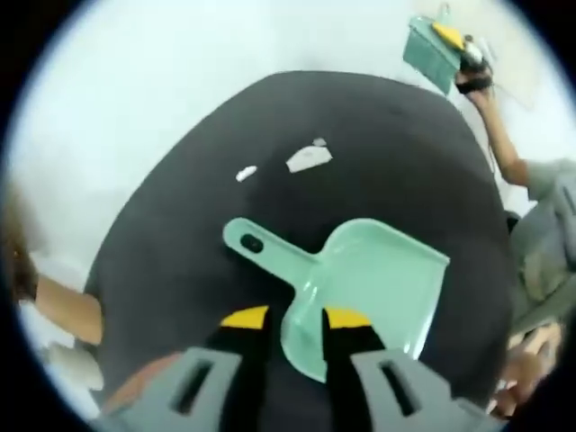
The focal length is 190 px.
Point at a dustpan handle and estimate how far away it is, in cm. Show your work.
Location: (273, 254)
Opposite edges: (258, 265), (275, 235)
Size in the image = sqrt((275 - 258)^2 + (265 - 235)^2) = 34 px
Physical size: about 2.7 cm
Depth = focal length * physical size / size in the image = 190 * 2.7 / 34 = 15.1 cm
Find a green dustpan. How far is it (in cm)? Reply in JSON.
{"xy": [373, 270], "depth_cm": 15.3}
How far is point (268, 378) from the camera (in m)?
0.115
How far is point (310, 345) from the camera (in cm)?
12.3
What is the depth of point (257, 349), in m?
0.068
